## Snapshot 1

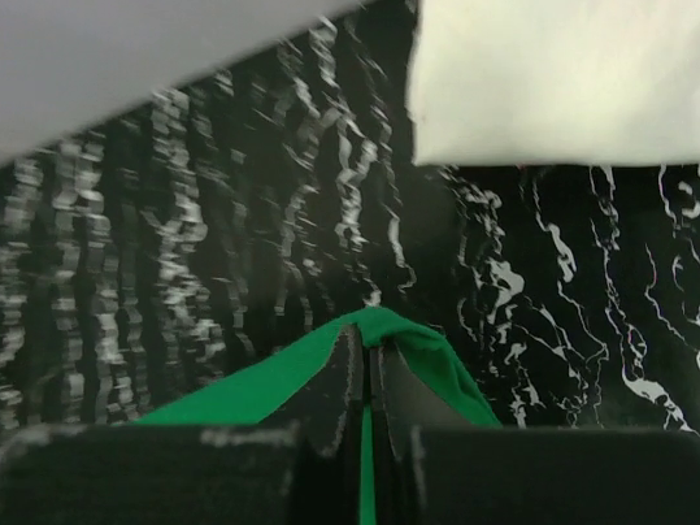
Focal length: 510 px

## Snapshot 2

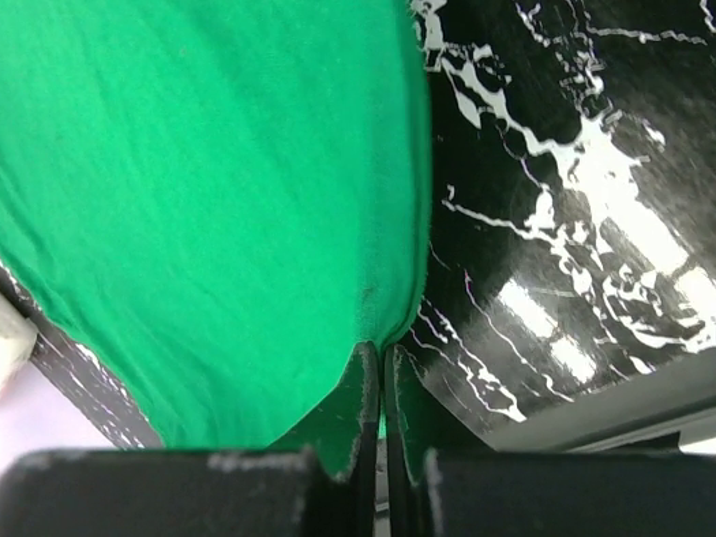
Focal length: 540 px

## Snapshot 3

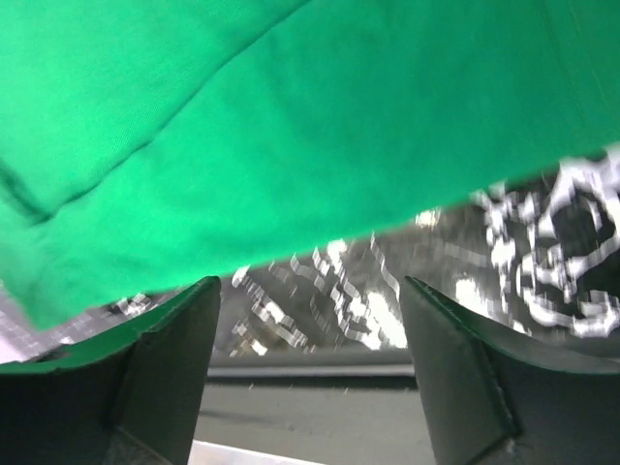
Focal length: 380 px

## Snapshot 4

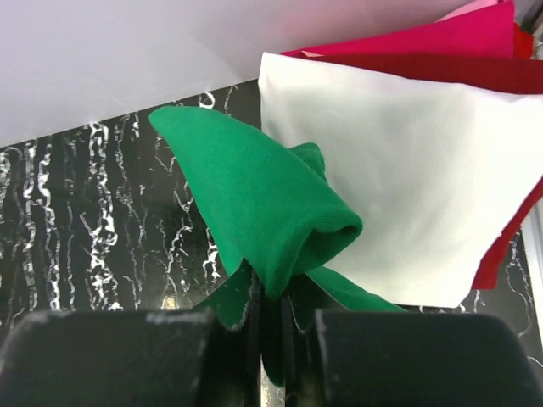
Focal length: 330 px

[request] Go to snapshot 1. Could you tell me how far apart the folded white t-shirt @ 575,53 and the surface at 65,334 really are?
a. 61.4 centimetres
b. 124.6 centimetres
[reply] a
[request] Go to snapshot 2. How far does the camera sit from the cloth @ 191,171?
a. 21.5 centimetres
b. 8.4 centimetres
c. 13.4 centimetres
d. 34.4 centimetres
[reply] d
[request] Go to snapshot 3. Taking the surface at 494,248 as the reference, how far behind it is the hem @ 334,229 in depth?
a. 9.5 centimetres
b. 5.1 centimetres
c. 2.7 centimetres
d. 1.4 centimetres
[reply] c
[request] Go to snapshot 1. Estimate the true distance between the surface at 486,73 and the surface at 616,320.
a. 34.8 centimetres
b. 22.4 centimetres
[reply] b
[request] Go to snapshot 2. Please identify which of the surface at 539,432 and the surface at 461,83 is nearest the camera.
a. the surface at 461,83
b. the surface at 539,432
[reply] a
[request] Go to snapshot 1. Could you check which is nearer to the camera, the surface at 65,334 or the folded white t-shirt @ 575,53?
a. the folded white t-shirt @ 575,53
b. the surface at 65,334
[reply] a
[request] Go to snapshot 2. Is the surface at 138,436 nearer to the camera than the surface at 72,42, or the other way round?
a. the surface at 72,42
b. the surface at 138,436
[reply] a
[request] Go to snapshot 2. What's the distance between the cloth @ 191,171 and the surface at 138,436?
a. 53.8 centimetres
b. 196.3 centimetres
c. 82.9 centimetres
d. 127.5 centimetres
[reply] a
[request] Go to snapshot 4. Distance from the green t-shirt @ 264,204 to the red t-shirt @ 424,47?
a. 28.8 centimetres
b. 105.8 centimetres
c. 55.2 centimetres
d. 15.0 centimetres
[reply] a
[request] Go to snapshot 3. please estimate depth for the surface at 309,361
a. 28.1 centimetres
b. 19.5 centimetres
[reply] a
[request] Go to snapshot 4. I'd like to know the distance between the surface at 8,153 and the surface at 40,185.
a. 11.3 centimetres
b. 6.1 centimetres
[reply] a
